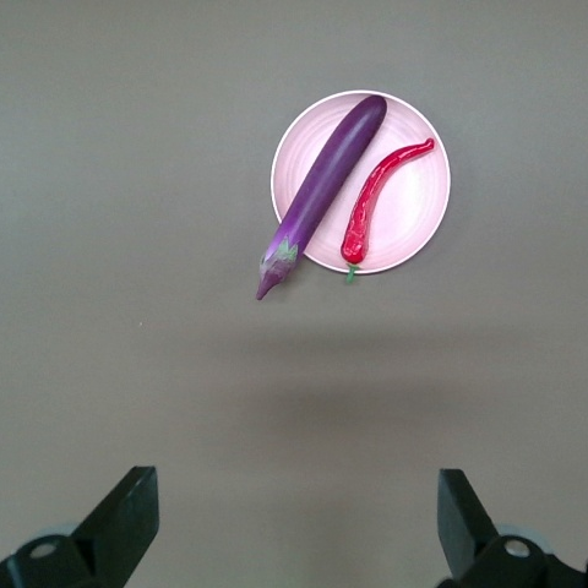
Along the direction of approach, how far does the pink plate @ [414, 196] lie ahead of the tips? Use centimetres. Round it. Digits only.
38
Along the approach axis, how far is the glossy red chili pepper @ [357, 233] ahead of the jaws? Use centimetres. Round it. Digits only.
36
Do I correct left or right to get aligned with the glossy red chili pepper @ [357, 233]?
right
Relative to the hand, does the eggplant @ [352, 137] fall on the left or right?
right
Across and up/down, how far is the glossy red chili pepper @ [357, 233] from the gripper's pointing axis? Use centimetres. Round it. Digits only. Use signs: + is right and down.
[+4, -10]
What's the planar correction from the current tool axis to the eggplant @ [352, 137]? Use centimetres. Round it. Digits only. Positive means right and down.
[+3, -20]
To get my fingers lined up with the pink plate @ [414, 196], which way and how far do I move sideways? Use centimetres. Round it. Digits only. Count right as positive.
+10
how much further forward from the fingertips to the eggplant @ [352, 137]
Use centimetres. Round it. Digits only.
35
